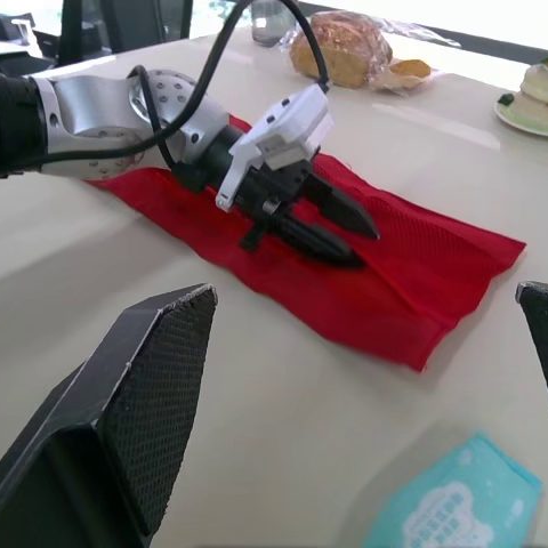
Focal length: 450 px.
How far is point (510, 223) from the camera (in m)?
0.39
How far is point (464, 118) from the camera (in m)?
0.57
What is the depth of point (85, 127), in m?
0.28
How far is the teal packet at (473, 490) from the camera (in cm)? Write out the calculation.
Physical size ≈ 7.0 cm
Endpoints: (397, 490), (540, 490)
Size in pixels = 540 - 397 = 143 px
Distance = focal length * physical size / size in pixels = 450 * 7.0 / 143 = 22.0 cm
